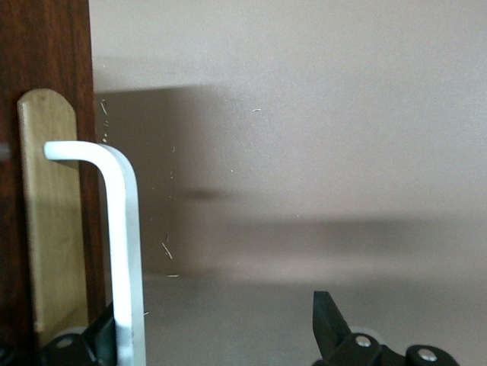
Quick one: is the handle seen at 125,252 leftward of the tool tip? Yes
